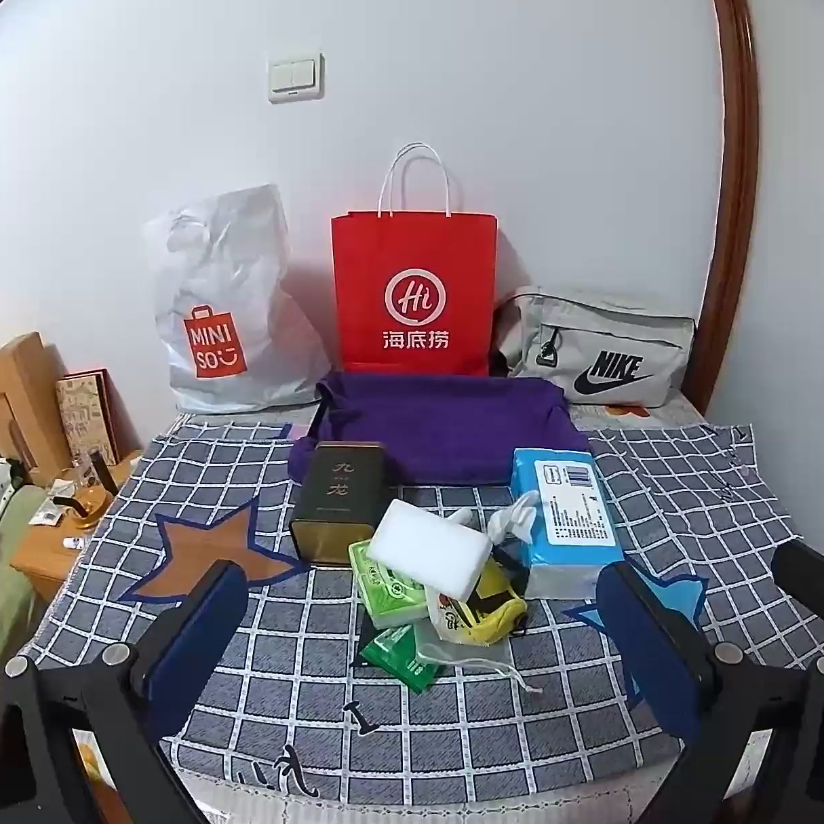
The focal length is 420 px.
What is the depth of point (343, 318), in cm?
58.1
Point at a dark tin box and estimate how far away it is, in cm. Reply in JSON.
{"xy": [339, 500], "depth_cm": 36.5}
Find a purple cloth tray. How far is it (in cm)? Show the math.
Position in the image: (444, 416)
Opposite edges: (310, 428), (584, 434)
Apparent size = √((584 − 310)² + (434 − 428)²) = 274 px
Real size ≈ 35.3 cm
Depth = focal length × real size ÷ apparent size = 420 × 35.3 ÷ 274 = 54.1 cm
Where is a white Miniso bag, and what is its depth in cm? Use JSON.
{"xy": [220, 314], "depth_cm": 47.0}
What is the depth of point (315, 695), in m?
0.272
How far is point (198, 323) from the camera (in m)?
0.479
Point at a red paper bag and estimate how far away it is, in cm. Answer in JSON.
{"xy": [417, 293], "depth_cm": 55.7}
